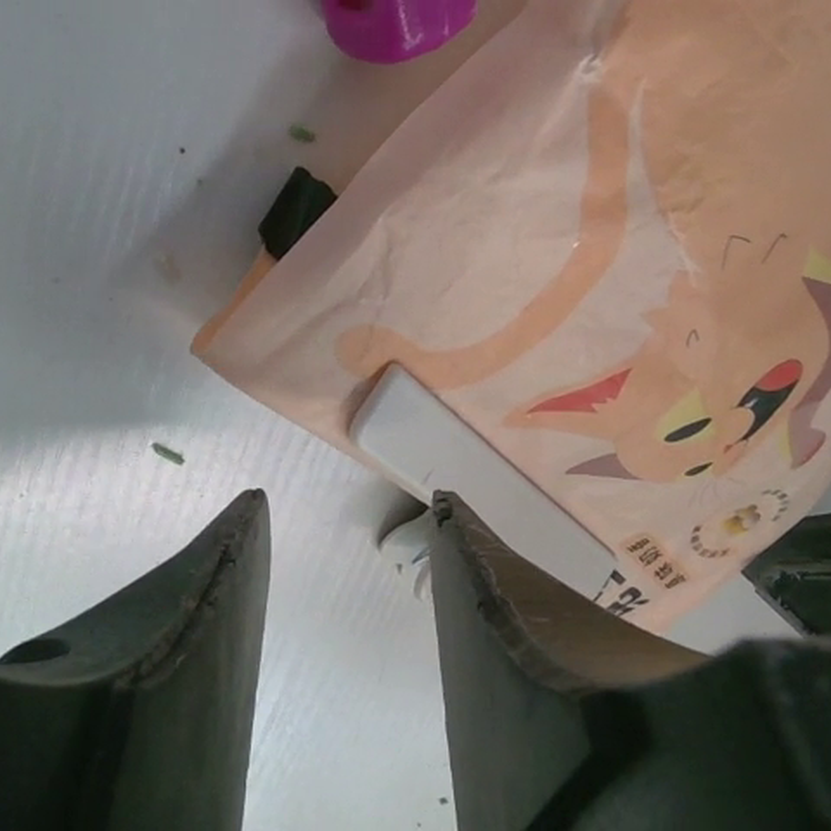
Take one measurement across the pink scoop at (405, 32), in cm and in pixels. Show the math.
Actual size ≈ 2.2 cm
Edges: (329, 32), (457, 32)
Size in the image = 457 - 329 = 128 px
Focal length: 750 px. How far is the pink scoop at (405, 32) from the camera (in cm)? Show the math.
Distance from the camera = focal length · actual size / size in the image = 750 · 2.2 / 128 = 12.9 cm
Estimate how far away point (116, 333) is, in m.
0.141
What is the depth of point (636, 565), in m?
0.247
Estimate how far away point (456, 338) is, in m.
0.156
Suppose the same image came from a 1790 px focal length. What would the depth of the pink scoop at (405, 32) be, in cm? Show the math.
Distance from the camera = focal length · actual size / size in the image = 1790 · 2.2 / 128 = 30.8 cm
